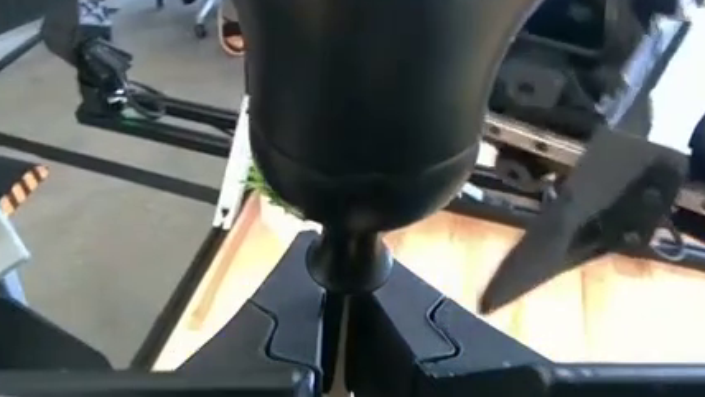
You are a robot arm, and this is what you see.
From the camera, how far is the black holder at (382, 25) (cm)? Approximately 5.9 centimetres.
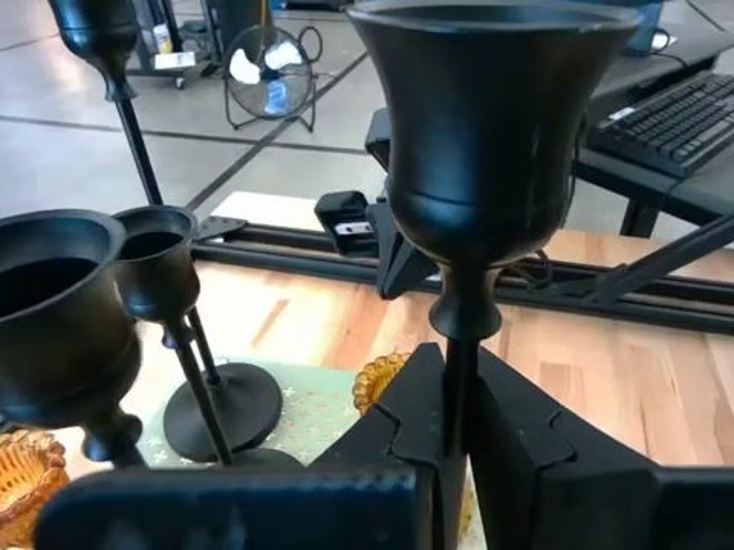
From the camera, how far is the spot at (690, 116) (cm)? Approximately 76.7 centimetres.
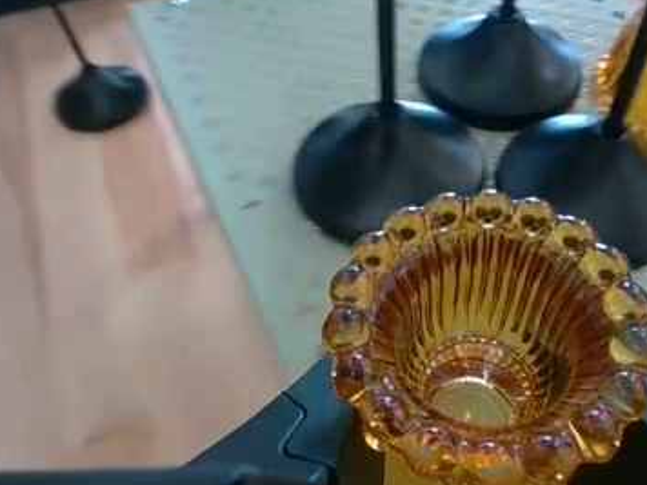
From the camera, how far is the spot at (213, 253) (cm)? Approximately 37.9 centimetres.
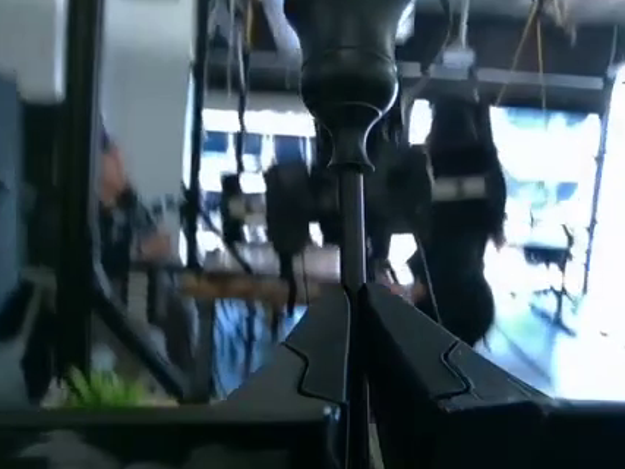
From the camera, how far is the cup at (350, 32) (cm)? Approximately 10.8 centimetres.
